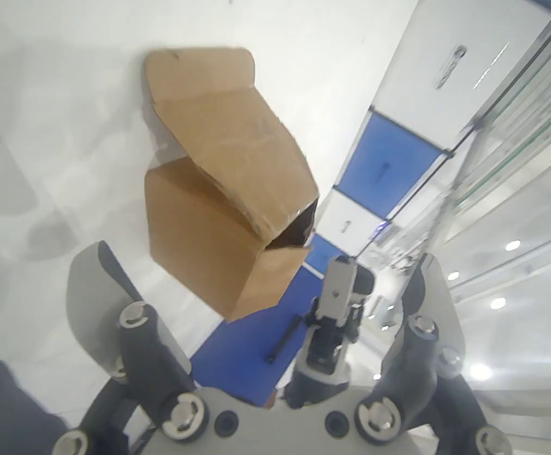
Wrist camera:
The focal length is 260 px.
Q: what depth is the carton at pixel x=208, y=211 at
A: About 141 mm
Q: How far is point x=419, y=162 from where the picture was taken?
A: About 3165 mm
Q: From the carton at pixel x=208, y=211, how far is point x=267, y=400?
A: About 600 mm
